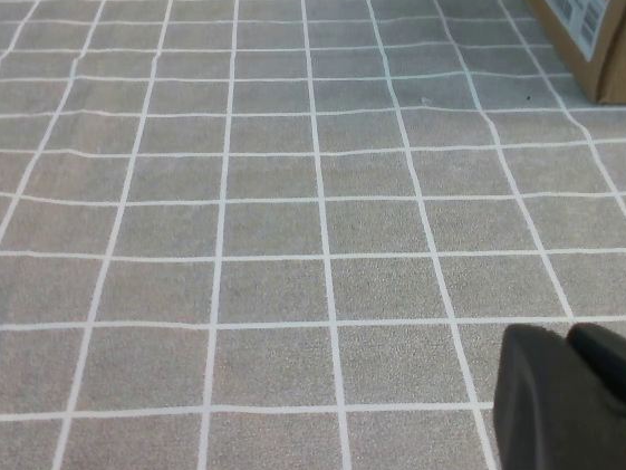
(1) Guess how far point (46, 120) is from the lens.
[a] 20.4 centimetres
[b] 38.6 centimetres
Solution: [b] 38.6 centimetres
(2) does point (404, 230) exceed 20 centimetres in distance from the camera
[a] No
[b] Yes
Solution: [b] Yes
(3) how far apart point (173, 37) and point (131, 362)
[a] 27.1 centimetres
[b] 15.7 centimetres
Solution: [a] 27.1 centimetres
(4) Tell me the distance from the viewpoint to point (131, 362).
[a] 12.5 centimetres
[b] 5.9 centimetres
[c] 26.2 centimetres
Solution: [c] 26.2 centimetres
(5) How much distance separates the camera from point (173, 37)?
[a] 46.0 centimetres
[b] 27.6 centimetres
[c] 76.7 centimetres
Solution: [a] 46.0 centimetres
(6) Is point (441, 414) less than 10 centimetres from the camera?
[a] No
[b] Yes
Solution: [a] No
